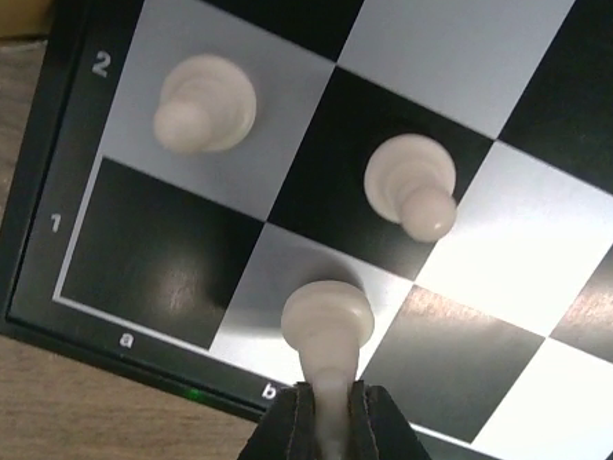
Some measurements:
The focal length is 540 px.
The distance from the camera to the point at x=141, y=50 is 9.1 centimeters.
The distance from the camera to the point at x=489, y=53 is 8.9 centimeters.
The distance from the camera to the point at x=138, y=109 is 9.5 centimeters.
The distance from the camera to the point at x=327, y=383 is 8.8 centimeters.
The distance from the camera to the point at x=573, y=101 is 9.2 centimeters.
